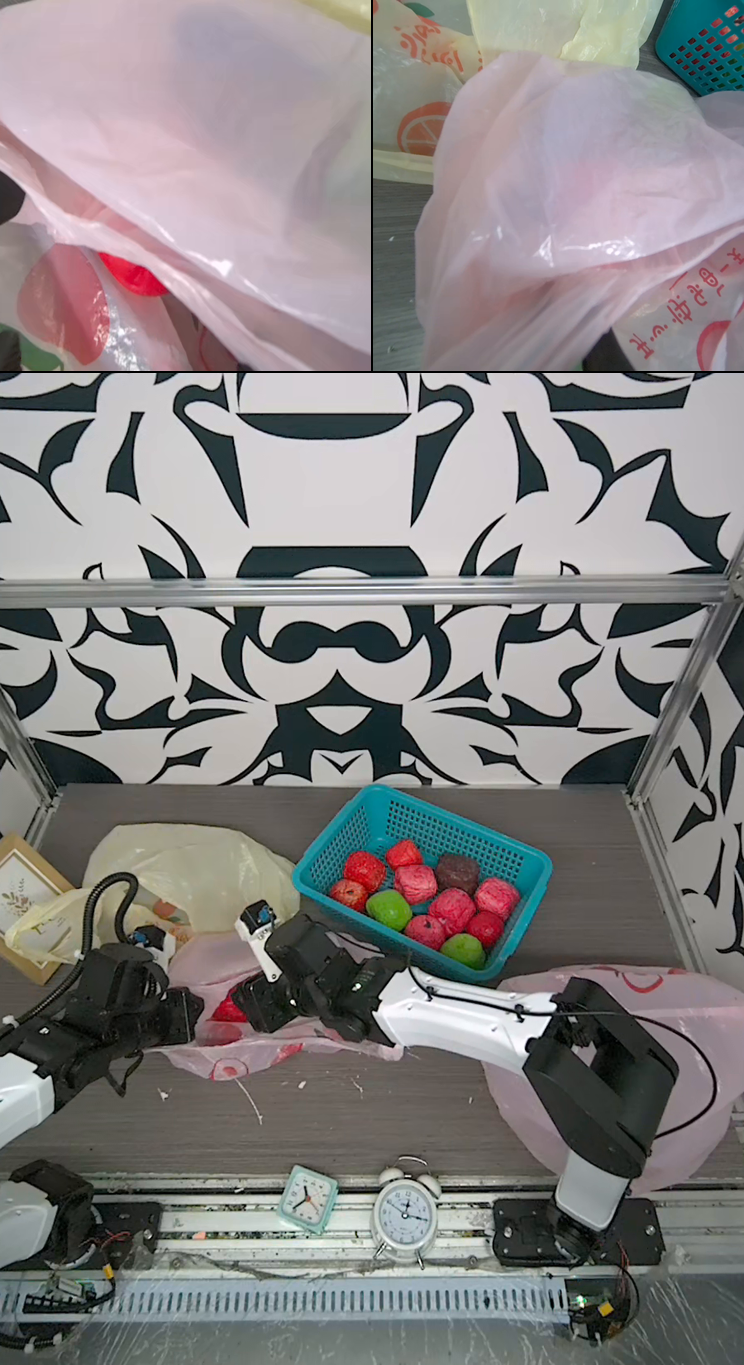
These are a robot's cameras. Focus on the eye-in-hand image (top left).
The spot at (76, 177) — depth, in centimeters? The spot at (76, 177) is at a depth of 12.4 cm.
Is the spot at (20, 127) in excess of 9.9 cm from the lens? Yep.
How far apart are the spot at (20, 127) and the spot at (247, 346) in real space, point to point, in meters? In the real scene, the spot at (20, 127) and the spot at (247, 346) are separated by 0.092 m, point to point.
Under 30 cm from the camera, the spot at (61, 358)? Yep.
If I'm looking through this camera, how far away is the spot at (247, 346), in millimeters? The spot at (247, 346) appears at a camera distance of 98 mm.
